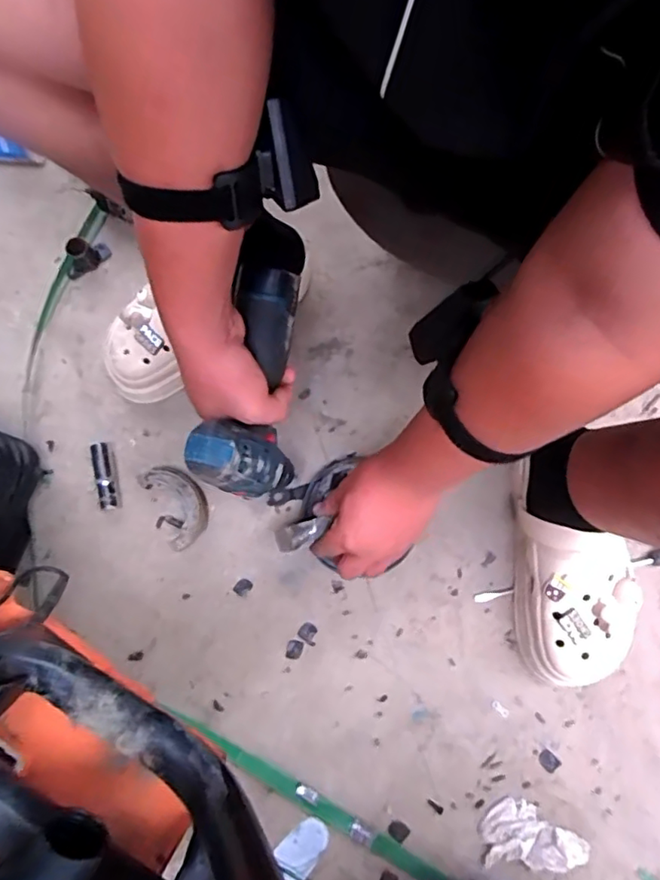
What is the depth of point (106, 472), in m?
0.649
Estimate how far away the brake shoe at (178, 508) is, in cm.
65.1
